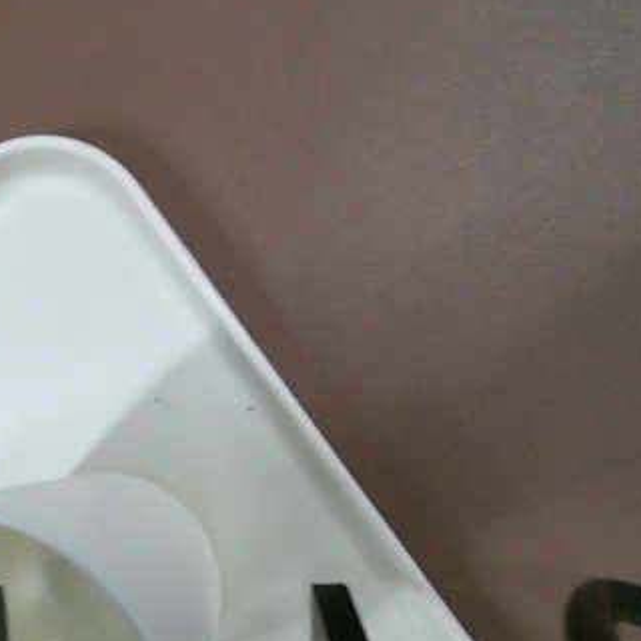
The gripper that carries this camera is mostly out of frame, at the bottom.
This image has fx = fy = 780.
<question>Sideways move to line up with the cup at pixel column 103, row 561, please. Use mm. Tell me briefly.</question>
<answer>8 mm to the left, more or less.</answer>
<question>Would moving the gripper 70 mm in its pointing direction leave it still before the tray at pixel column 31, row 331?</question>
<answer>nope</answer>
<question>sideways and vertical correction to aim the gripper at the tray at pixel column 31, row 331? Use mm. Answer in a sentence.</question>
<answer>Correction is 36 mm to the left and 55 mm up.</answer>
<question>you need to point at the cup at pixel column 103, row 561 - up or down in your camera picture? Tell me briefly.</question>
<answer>In the picture, up.</answer>
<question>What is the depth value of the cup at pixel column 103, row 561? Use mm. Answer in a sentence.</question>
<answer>It's roughly 137 mm from the lens.</answer>
